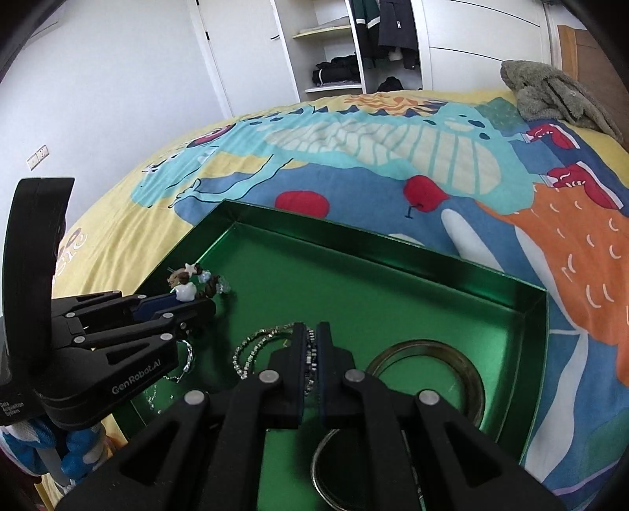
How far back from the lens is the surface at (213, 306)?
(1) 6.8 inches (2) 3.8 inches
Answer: (1) 6.8 inches
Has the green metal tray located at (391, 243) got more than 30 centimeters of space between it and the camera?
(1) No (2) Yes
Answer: (1) No
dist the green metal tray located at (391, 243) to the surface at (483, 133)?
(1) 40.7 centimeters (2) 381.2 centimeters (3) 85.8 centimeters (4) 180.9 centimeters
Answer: (1) 40.7 centimeters
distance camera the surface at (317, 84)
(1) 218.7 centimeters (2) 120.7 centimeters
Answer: (2) 120.7 centimeters
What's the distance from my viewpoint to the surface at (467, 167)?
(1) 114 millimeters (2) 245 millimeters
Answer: (2) 245 millimeters
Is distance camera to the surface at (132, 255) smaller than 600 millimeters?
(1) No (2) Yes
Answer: (2) Yes
